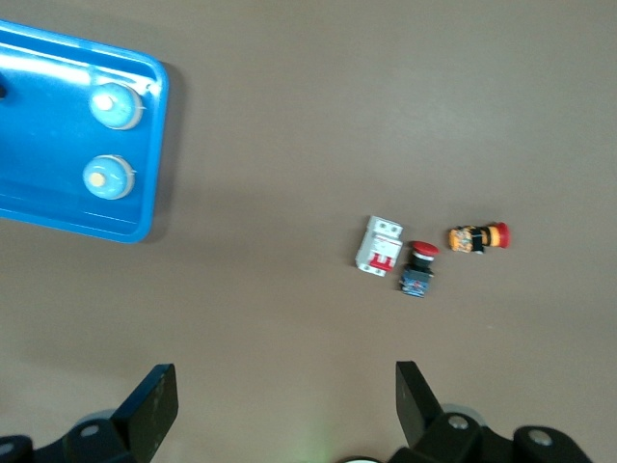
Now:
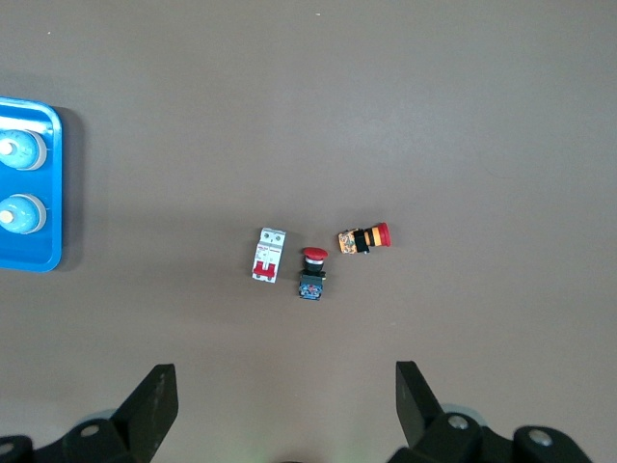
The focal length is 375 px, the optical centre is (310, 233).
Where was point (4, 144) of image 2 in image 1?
[103, 98]
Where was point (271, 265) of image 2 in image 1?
[387, 258]
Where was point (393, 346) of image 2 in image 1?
[486, 351]
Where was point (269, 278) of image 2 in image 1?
[378, 270]
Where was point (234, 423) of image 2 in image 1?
[309, 414]
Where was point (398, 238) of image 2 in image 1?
[514, 241]
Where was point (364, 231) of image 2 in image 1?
[481, 230]
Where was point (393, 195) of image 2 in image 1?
[514, 194]
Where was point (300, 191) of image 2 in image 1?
[416, 180]
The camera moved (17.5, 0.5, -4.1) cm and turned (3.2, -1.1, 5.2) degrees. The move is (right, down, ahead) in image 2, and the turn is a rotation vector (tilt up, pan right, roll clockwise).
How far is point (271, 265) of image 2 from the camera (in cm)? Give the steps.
Match in image 1: (387, 258)
Lens distortion: small
Corrected for the turn = (387, 258) rotated by (-3.2, 1.1, -5.2) degrees = (398, 272)
Disparity in x = 398 - 271 = 127 px
Pixels from centre = 398 - 310 = 88 px
Depth = (focal length * move right - pixels from centre * move ahead) / disparity = (375 * 17.5 - 88 * (-4.1)) / 127 = (6562.5 - (-360.8)) / 127 = 6923.3 / 127 = 54.5 cm
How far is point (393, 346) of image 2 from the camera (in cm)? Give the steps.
Match in image 1: (486, 351)
Lens distortion: small
Corrected for the turn = (486, 351) rotated by (-3.2, 1.1, -5.2) degrees = (509, 358)
Disparity in x = 509 - 393 = 116 px
Pixels from centre = 509 - 310 = 199 px
Depth = (focal length * move right - pixels from centre * move ahead) / disparity = (375 * 17.5 - 199 * (-4.1)) / 116 = (6562.5 - (-815.9)) / 116 = 7378.4 / 116 = 63.6 cm
